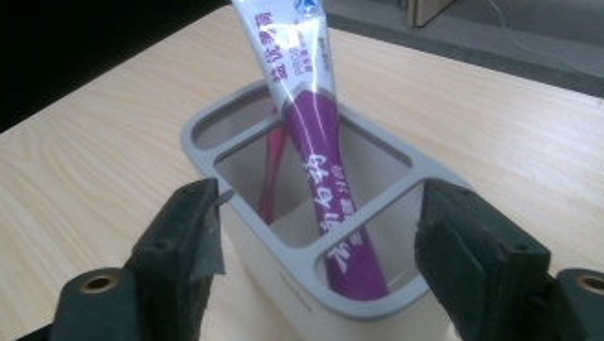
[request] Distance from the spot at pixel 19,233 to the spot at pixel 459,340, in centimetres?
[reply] Approximately 35.2 cm.
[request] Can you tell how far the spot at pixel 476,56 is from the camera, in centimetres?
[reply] I'd estimate 159.5 cm.
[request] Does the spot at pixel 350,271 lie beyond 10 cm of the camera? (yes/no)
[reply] Yes
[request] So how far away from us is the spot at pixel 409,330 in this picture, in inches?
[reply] 6.3 in from the camera.
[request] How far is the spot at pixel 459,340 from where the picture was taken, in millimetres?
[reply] Around 231 mm.
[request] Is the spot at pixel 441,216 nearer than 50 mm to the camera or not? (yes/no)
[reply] No
